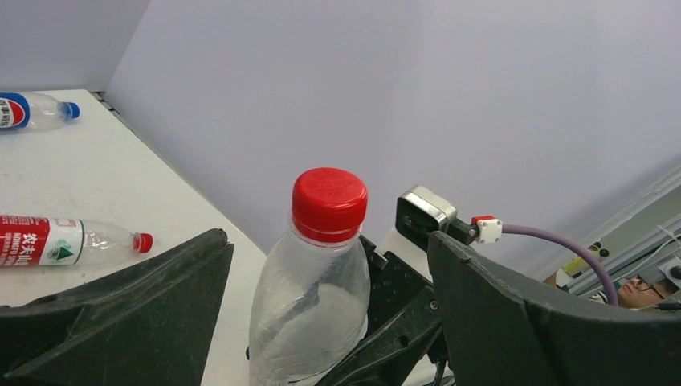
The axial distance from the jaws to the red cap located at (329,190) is 0.9 centimeters.
